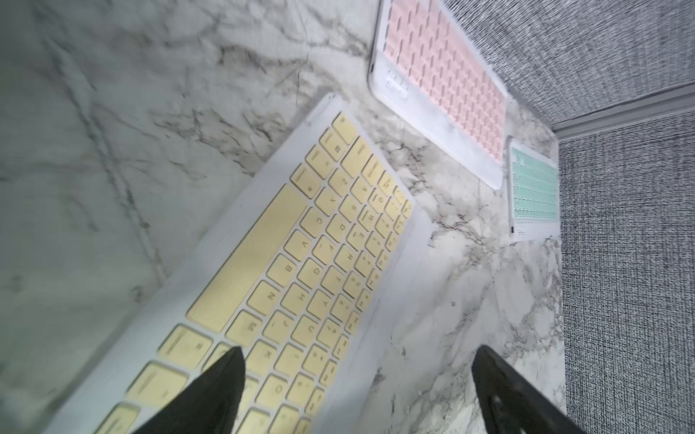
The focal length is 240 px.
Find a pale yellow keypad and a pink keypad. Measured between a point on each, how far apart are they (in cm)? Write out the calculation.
Pale yellow keypad: pixel (186, 345), depth ~ 11.8 cm
Pink keypad: pixel (425, 47), depth ~ 24.7 cm
Offset in the image plane ~ 27.1 cm
Depth offset = 24.7 - 11.8 = 12.9 cm
Straight-line distance = sqrt(offset in the image plane**2 + depth offset**2) = sqrt(27.1**2 + 12.9**2) = 30.0 cm
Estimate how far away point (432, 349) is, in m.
0.24
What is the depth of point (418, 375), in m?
0.23
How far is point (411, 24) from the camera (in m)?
0.23
